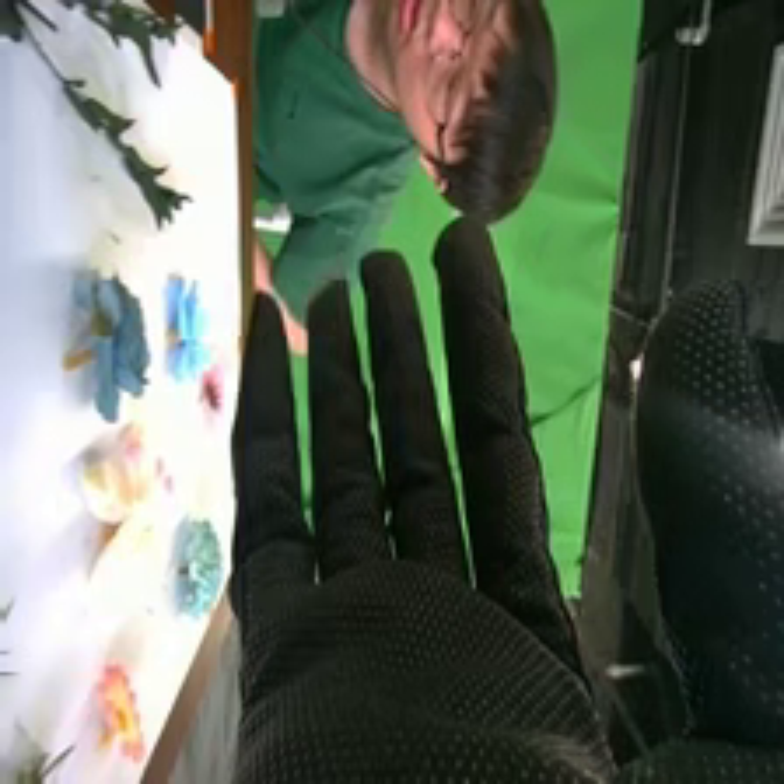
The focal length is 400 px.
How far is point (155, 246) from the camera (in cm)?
27.7
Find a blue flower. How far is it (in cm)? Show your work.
Position in the image: (117, 344)
Edge pixels: (93, 350), (145, 341)
Apparent span = √((145 − 93)² + (350 − 341)²) = 53 px
Actual span ≈ 2.9 cm
Depth = focal length × actual span ÷ apparent span = 400 × 2.9 ÷ 53 = 21.9 cm
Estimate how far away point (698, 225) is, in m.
2.323
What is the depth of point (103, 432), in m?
0.229
